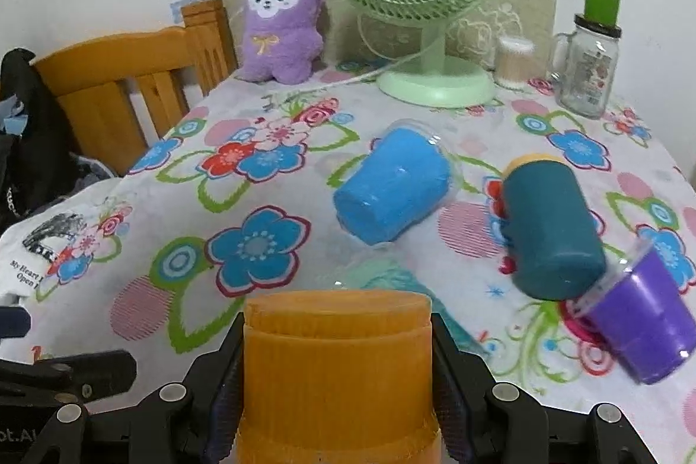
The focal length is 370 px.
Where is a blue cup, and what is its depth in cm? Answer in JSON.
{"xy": [390, 193], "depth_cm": 24.4}
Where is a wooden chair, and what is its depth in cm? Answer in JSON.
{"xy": [128, 89], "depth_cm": 69.2}
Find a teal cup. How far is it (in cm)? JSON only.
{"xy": [554, 229], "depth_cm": 20.5}
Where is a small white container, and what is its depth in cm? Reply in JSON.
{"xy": [512, 61], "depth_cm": 44.9}
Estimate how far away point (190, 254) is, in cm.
28.4
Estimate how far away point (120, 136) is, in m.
0.762
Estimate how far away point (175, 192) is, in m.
0.350
